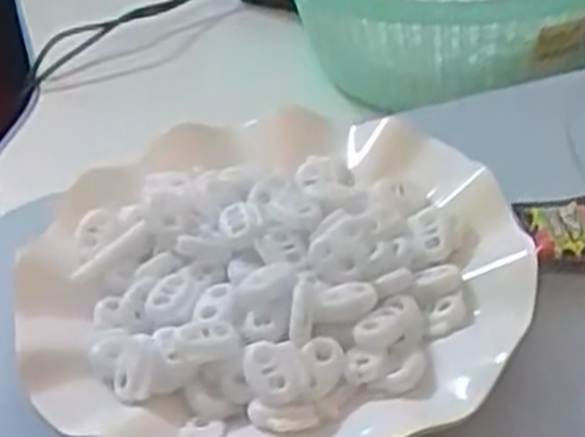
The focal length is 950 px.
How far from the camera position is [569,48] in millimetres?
538

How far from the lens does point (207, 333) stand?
31.8cm

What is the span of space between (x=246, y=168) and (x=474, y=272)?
0.106 metres

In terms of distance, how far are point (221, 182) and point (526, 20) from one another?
0.720 feet

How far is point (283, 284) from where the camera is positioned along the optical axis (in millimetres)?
335

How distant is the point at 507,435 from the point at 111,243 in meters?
0.165

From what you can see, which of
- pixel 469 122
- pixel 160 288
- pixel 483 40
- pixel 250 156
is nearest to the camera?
pixel 160 288

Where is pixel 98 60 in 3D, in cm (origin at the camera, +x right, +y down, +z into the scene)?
(-14.4, -11.8, 72.5)

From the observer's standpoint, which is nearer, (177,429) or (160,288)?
(177,429)

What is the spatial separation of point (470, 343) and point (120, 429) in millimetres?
120

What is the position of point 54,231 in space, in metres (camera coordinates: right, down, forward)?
(-0.094, 0.005, 0.381)

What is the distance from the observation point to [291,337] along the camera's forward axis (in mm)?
316

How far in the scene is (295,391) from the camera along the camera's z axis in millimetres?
305

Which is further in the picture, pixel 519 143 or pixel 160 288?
pixel 519 143

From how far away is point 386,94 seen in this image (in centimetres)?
57.3

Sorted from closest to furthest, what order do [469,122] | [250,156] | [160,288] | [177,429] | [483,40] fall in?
[177,429] → [160,288] → [250,156] → [469,122] → [483,40]

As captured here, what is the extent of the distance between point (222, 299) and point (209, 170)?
82 millimetres

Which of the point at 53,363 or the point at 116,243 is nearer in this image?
the point at 53,363

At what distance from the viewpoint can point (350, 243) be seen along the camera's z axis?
0.346 m

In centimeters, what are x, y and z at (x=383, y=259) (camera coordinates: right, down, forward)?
(3.3, 1.5, 34.6)

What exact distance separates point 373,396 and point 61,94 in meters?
0.471

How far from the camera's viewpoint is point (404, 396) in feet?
1.010

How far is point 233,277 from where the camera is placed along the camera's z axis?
1.142 ft
